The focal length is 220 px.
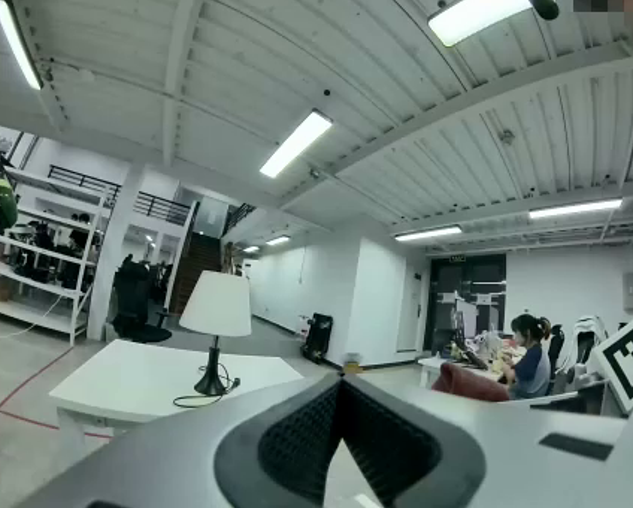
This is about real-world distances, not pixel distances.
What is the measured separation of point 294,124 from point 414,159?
1442 millimetres

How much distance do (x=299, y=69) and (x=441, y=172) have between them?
2.03 meters

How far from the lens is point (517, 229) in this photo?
307.2 cm

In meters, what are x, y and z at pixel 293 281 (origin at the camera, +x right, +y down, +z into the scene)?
(-0.566, 0.668, 5.427)

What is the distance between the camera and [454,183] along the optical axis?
2665mm

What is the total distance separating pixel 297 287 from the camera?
17.136ft

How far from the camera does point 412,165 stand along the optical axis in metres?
2.57

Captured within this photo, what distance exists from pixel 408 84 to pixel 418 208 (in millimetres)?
2340

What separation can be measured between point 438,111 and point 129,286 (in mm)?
3623

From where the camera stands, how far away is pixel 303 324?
442.6cm

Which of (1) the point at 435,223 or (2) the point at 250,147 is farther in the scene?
(1) the point at 435,223

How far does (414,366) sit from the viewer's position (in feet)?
13.67

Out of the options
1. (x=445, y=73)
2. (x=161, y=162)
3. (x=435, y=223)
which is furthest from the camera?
(x=435, y=223)

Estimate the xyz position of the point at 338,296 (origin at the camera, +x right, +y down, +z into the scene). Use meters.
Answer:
(0.394, 0.784, 4.069)

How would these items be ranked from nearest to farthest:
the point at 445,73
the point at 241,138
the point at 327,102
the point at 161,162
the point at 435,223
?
the point at 445,73, the point at 327,102, the point at 241,138, the point at 161,162, the point at 435,223

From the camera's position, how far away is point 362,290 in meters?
3.88

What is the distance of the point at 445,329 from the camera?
5.655 feet

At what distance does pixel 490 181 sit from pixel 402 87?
1.78 metres

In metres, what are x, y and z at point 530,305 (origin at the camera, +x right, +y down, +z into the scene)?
(4.147, 0.969, 3.211)

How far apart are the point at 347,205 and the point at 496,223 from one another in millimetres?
2780

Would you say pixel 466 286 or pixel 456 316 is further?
pixel 466 286

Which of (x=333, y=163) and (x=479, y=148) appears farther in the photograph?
(x=333, y=163)

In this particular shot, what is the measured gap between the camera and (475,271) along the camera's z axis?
4.28 metres
